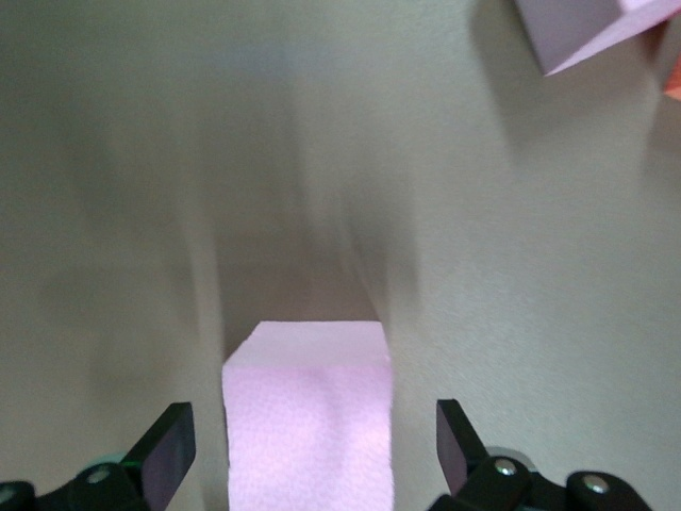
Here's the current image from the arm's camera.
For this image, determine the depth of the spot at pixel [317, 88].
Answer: 0.191 m
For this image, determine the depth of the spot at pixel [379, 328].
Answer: 0.191 m
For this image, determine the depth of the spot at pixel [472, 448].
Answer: 0.115 m
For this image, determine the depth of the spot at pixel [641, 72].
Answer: 0.186 m
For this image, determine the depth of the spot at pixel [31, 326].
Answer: 0.210 m
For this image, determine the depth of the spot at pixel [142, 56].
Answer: 0.193 m
